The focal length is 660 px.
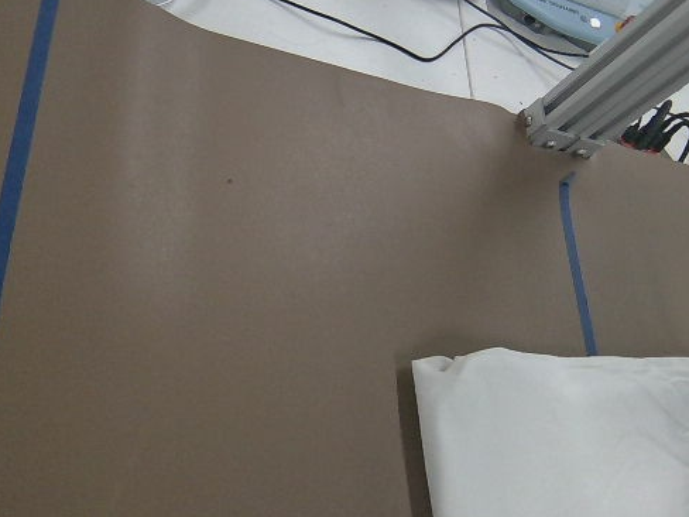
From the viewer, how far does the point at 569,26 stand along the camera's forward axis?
2.582ft

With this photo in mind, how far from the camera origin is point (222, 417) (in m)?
0.355

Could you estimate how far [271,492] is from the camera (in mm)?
351

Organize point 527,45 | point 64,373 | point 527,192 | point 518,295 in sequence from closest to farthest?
point 64,373
point 518,295
point 527,192
point 527,45

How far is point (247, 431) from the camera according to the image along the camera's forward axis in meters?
0.358

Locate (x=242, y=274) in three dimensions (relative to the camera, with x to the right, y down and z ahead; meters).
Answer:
(-0.061, 0.010, 0.393)

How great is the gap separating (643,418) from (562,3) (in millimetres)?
538

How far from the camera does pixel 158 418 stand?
1.117 feet

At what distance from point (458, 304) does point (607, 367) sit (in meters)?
0.123

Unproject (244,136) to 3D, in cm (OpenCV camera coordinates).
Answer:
(-6.6, -8.1, 43.1)

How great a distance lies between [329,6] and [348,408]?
1.454ft

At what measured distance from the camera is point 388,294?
0.433m

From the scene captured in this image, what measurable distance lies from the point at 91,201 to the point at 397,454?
0.758ft

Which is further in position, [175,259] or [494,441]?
[494,441]

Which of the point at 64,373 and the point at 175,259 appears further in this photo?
the point at 175,259

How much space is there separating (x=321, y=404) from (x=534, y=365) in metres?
0.158

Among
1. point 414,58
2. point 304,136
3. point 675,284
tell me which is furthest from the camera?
point 414,58

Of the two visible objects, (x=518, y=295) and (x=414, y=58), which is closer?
(x=518, y=295)

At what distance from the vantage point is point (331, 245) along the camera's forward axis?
1.405 feet

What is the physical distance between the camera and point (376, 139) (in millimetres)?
479

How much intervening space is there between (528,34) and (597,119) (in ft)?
1.041

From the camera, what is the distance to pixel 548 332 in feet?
1.579

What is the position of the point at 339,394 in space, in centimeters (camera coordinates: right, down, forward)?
(-0.3, 8.1, 39.1)
